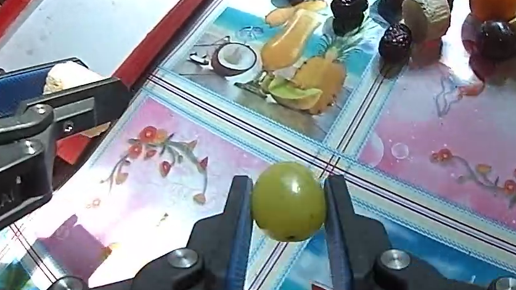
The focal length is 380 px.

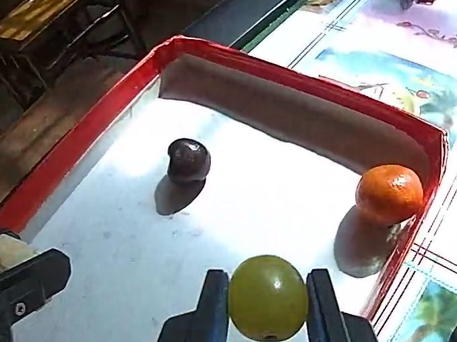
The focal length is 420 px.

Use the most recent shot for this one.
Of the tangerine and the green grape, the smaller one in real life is the green grape.
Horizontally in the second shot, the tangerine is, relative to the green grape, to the right.
